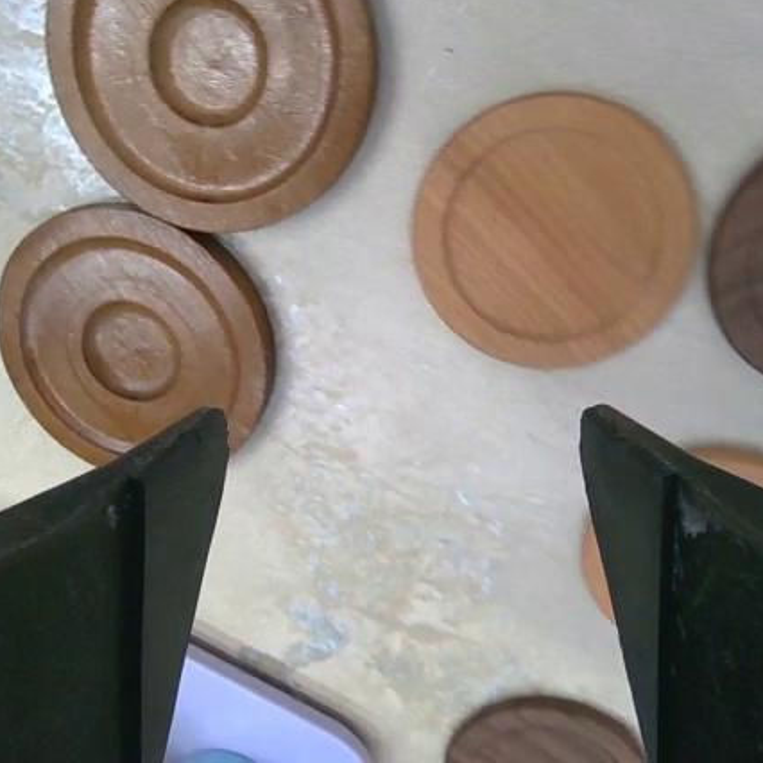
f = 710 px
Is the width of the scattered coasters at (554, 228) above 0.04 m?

yes

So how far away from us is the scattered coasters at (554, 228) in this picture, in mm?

227 mm or so.

